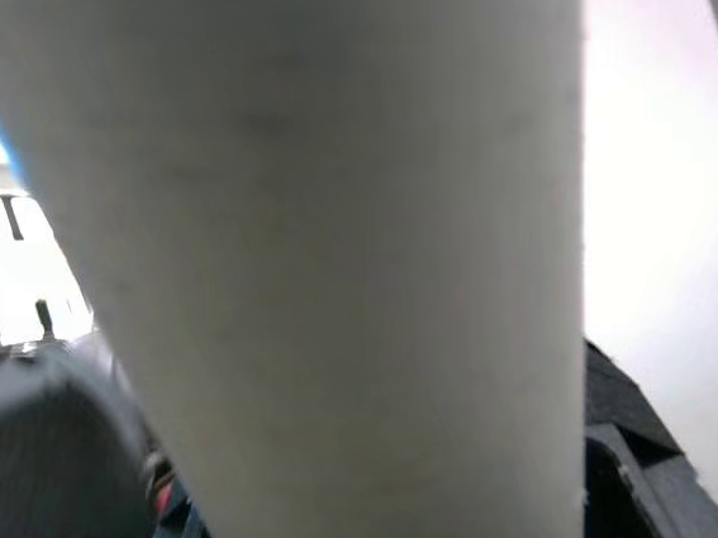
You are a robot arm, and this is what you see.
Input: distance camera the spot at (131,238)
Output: 5 centimetres
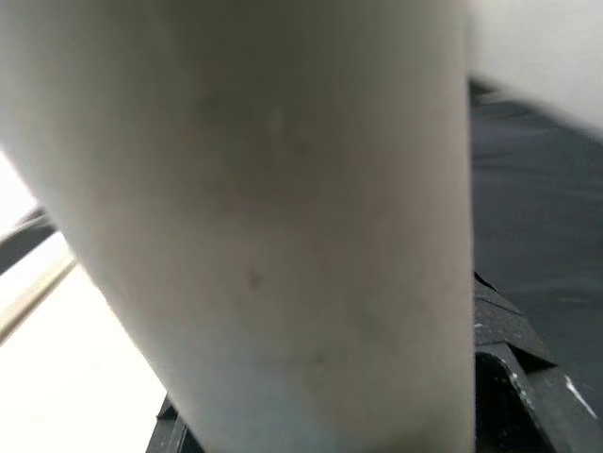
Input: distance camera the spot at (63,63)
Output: 4 centimetres
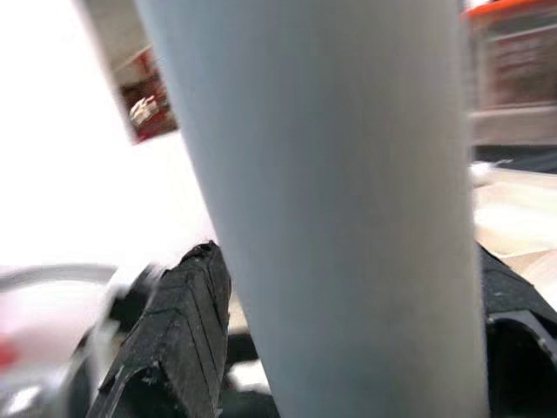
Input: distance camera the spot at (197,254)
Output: 9 centimetres
